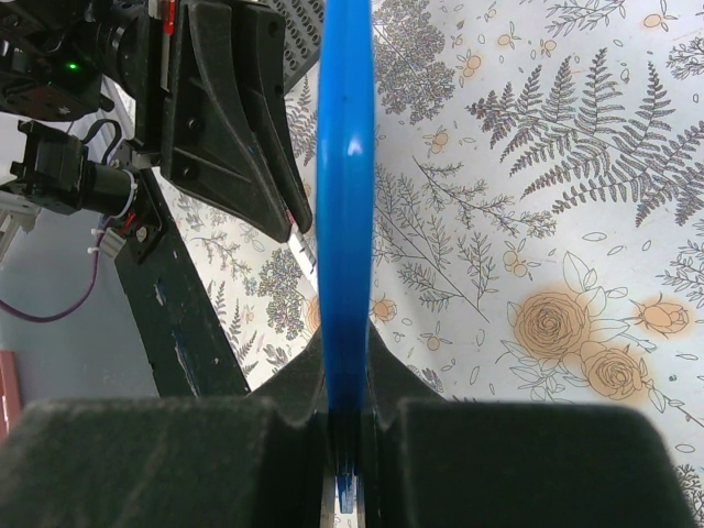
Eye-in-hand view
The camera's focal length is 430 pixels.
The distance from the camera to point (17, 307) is 30.7in.
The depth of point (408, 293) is 12.4in.
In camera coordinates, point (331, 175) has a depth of 2.4in.
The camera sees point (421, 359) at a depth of 11.8in.
